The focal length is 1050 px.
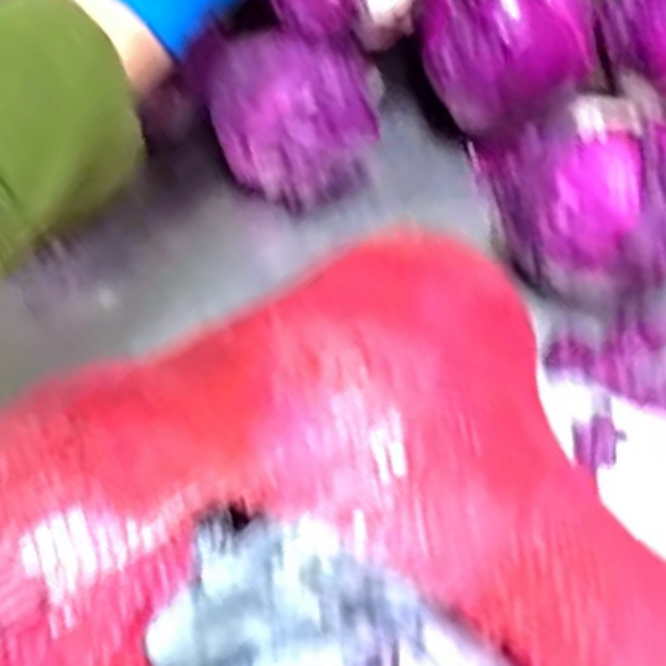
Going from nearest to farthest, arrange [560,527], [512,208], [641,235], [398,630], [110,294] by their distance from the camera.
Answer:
[398,630], [560,527], [641,235], [512,208], [110,294]

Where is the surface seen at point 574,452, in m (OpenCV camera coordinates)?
(0.148, 0.072, 0.657)

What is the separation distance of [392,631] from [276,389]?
103mm

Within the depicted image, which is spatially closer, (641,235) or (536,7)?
(641,235)

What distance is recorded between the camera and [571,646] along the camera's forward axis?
16.03 inches

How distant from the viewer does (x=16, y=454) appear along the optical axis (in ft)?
1.36

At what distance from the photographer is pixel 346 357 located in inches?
17.03

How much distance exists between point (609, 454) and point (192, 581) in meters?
0.35

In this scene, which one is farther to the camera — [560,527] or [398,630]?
[560,527]

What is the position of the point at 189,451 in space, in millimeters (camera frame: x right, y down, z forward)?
(-57, 46, 423)

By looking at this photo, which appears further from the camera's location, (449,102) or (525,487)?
(449,102)

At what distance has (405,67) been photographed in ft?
2.70

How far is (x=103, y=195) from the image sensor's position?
45.0 cm

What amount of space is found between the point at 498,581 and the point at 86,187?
22.9 cm

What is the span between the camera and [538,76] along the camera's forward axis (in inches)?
28.49

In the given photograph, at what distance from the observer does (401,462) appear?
16.20 inches

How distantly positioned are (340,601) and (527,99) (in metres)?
0.45

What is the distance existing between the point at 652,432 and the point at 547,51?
268mm

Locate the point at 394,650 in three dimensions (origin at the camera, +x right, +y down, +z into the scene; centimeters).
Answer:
(2.1, 10.8, 37.8)

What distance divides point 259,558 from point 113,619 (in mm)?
57

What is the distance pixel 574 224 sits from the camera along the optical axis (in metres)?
0.65

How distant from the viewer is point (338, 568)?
15.30 inches

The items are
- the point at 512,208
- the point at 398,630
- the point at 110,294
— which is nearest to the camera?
the point at 398,630
